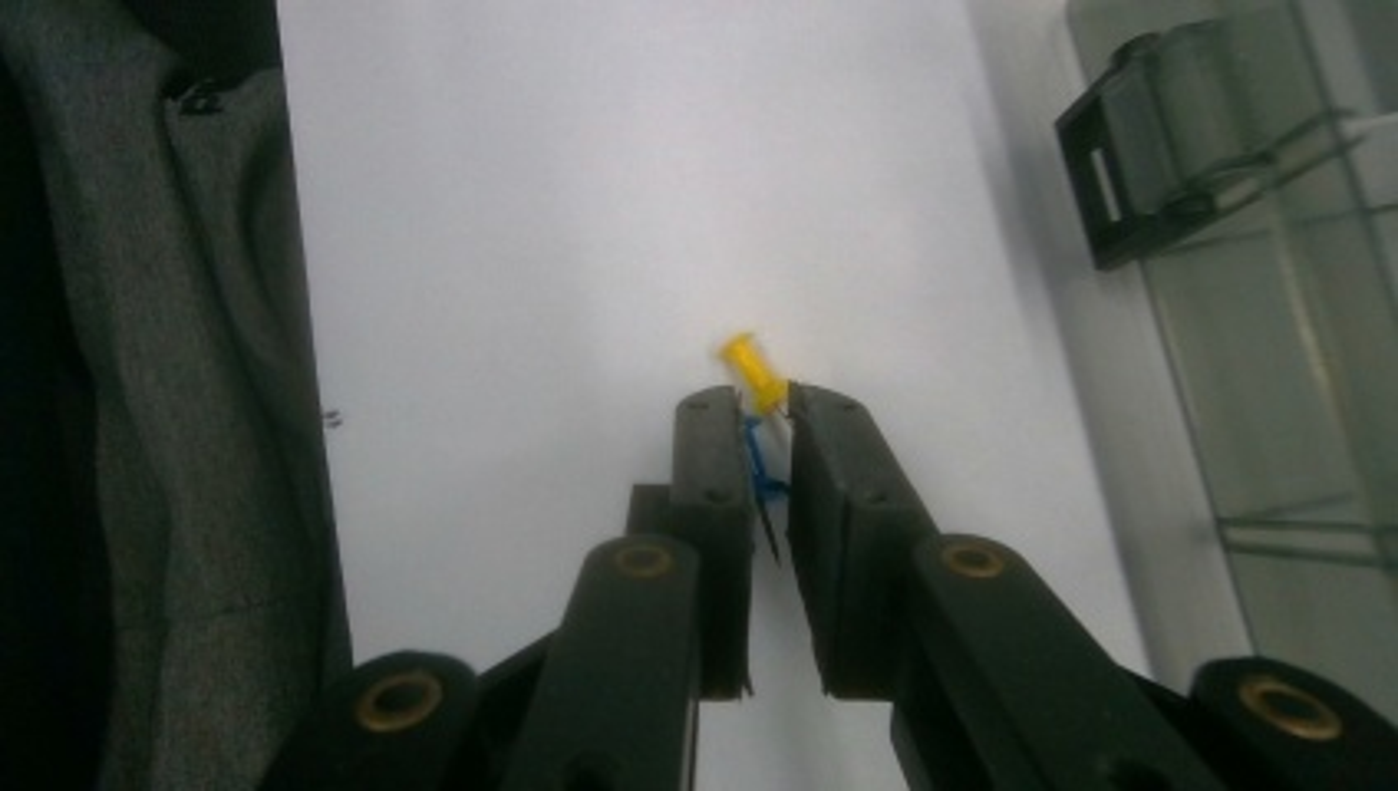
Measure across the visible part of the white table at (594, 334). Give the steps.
Physical size ≈ 12.7 cm
Edge pixels: (318, 334), (1060, 334)
Size in the image = 1060 - 318 = 742 px
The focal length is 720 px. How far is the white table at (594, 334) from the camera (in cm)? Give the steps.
Distance from the camera = focal length * physical size / size in the image = 720 * 12.7 / 742 = 12.3 cm
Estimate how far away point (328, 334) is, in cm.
12.3
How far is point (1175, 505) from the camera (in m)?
0.117
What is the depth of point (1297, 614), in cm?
11.1
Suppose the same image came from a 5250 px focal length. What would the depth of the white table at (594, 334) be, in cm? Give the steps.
Distance from the camera = focal length * physical size / size in the image = 5250 * 12.7 / 742 = 89.9 cm
